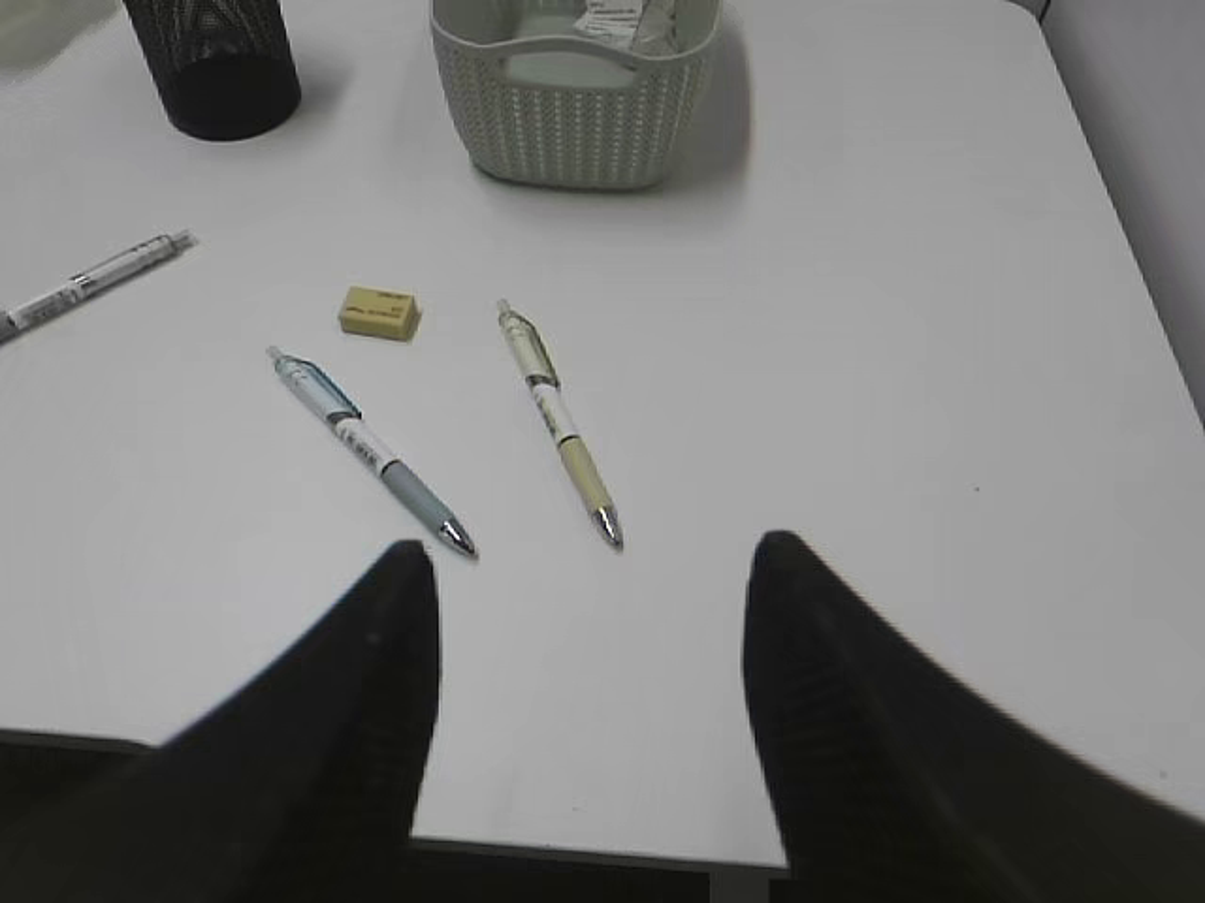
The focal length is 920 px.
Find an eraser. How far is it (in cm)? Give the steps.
Location: (379, 313)
Edge pixels: (342, 308), (418, 320)
Size in the image = sqrt((418 - 342)^2 + (320 - 308)^2) = 77 px
Real size ≈ 3.6 cm
Distance from the camera = focal length * real size / size in the image = 920 * 3.6 / 77 = 43.0 cm
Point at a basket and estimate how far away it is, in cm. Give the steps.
Location: (565, 123)
Edge pixels: (445, 95), (701, 95)
Size in the image = 701 - 445 = 256 px
Real size ≈ 13.2 cm
Distance from the camera = focal length * real size / size in the image = 920 * 13.2 / 256 = 47.4 cm
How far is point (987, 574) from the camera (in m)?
0.379
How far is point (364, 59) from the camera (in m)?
0.586
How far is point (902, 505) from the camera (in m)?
0.398
